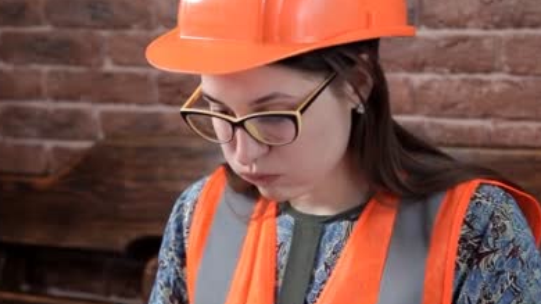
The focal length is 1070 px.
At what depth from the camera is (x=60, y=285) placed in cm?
268

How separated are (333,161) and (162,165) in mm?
1031

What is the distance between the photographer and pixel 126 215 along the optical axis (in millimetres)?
2406

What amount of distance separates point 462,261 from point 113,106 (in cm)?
131

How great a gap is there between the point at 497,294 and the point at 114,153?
4.04 feet

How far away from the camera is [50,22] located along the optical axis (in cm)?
256

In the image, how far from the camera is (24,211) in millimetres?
2533

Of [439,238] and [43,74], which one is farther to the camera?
[43,74]

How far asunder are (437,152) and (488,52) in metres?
0.65

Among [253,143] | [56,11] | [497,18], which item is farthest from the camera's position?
[56,11]

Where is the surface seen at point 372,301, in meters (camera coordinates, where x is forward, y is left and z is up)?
(1.42, -0.14, -0.20)

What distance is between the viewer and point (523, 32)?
2090 millimetres

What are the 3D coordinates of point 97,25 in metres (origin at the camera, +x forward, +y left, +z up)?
(2.50, 0.40, 0.30)

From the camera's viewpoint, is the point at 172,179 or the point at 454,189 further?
the point at 172,179

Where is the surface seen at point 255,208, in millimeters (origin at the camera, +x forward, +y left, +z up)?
(1570, 21, -84)

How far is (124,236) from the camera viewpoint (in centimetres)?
242

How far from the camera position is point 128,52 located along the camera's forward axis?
2476 mm

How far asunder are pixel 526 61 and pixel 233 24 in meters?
0.97

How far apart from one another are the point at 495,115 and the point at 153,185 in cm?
76

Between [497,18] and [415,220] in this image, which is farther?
[497,18]

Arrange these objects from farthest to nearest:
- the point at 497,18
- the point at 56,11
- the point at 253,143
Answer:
the point at 56,11, the point at 497,18, the point at 253,143

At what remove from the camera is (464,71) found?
2.15m

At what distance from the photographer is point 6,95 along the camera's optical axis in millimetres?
2646
